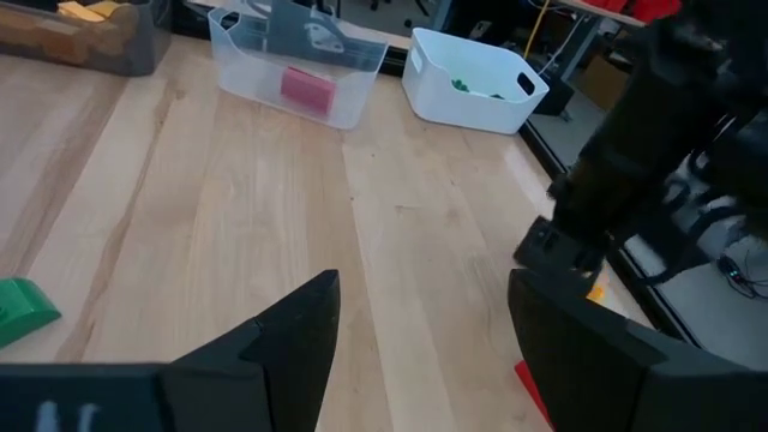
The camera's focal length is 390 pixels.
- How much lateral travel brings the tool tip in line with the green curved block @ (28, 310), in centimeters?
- left 20.6 centimeters
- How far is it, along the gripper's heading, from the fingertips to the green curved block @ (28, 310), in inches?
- 3.3 inches
